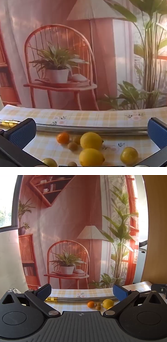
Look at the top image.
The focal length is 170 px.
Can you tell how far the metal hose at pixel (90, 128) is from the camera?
21.0 inches
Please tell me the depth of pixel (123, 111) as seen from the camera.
25.2 inches
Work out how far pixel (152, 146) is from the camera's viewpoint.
17.7 inches
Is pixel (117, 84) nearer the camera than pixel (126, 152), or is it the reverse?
pixel (126, 152)
